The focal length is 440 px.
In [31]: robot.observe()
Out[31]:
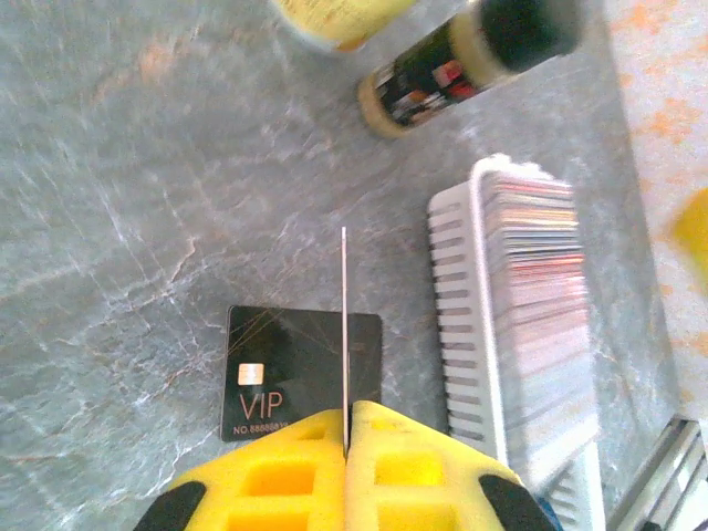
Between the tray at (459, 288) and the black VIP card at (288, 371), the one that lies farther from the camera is the tray.
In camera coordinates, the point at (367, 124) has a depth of 9.4 inches.
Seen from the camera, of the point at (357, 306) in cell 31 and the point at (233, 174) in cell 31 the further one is the point at (357, 306) in cell 31.
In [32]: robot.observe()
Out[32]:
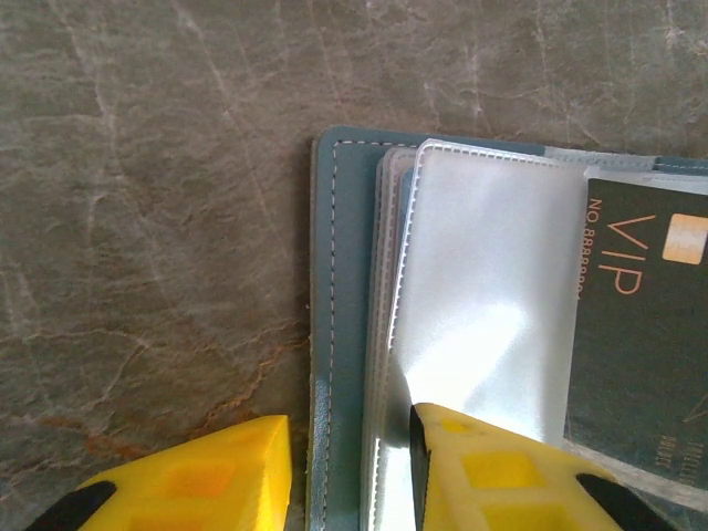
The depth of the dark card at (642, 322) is 4.1 inches.
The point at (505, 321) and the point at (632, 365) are 1.4 inches apart.
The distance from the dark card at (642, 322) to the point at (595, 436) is 1.2 inches.
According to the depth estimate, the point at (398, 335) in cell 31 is 9.3 inches from the camera.
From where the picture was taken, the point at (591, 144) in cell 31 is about 17.5 inches away.
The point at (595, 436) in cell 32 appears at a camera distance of 4.3 inches.
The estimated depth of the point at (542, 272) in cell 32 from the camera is 4.0 inches.
